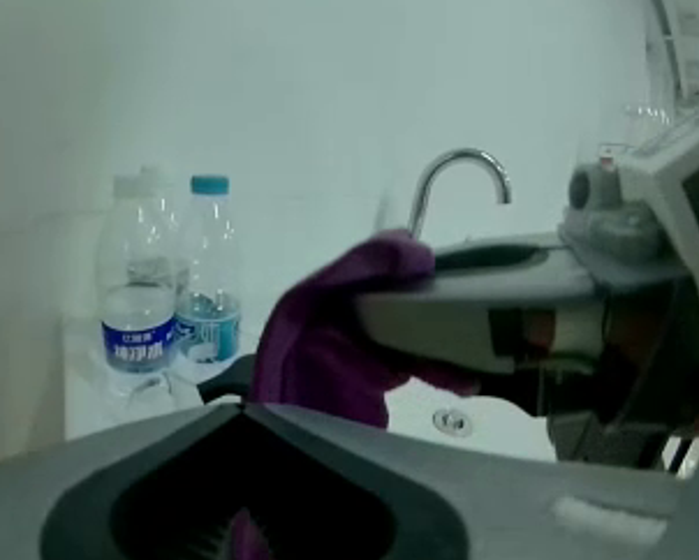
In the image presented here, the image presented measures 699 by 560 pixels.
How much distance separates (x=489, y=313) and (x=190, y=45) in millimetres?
395

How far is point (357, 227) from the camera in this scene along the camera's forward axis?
1.890ft

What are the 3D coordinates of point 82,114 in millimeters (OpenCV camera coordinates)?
(-268, -170, 261)

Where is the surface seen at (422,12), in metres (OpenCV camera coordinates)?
(0.155, -0.449, 0.520)

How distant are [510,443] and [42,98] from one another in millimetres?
774

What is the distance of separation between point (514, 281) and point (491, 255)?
0.047m

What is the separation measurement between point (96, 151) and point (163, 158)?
0.078 metres

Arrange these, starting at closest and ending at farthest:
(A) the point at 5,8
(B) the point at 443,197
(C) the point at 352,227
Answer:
(A) the point at 5,8, (C) the point at 352,227, (B) the point at 443,197

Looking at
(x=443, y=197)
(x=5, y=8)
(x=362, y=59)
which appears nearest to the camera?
(x=5, y=8)

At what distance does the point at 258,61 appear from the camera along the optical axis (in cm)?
36.9

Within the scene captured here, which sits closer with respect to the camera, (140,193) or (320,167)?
(140,193)

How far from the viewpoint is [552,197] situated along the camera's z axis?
1127mm

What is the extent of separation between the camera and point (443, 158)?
52.1 cm

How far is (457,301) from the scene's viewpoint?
5.34 inches

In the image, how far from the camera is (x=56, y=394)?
34.3 cm

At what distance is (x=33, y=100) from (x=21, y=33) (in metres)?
0.074

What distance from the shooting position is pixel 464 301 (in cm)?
13.5

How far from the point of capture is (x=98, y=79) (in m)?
0.259

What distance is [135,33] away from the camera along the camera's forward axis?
10.41 inches

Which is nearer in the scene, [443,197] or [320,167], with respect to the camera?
[320,167]

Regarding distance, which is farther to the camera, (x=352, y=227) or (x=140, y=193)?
(x=352, y=227)

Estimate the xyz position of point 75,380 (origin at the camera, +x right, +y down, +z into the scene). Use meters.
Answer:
(-0.250, 0.107, 0.261)

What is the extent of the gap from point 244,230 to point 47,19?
345mm
